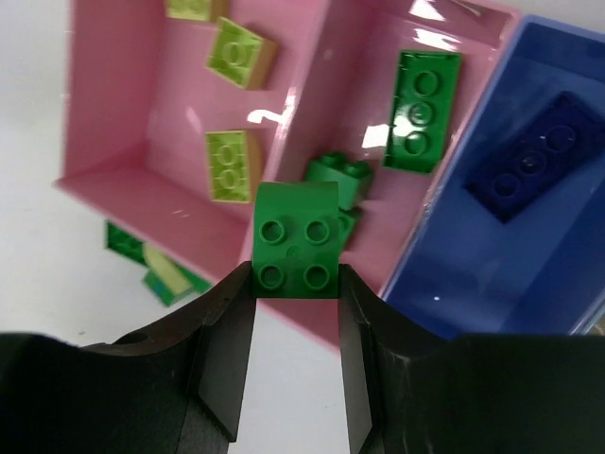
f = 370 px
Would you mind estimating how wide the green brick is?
Just about 3.1 cm.
